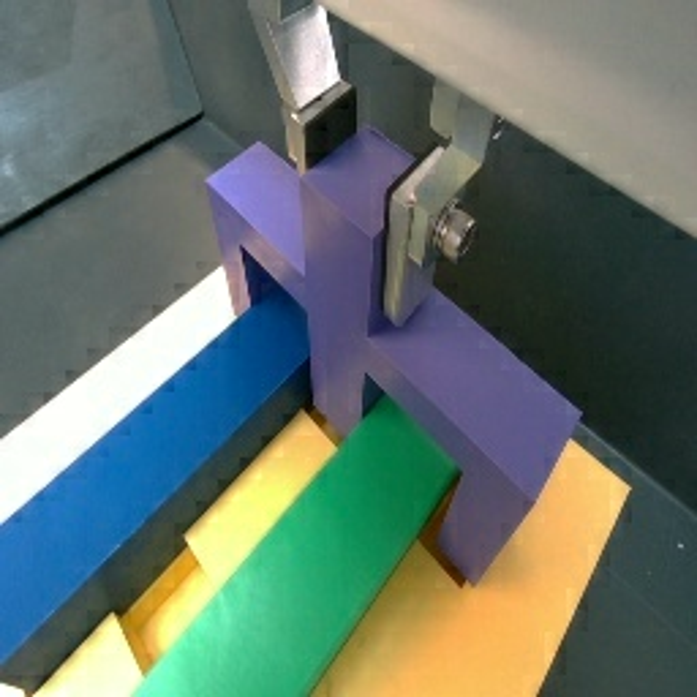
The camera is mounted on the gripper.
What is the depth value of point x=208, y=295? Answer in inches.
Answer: ~10.1 in
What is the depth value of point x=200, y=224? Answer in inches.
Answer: ~14.8 in
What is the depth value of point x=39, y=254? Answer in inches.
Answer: ~14.3 in
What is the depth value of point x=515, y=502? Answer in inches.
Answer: ~5.0 in
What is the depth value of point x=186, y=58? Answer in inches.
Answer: ~18.2 in
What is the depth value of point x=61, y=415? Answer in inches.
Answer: ~8.5 in
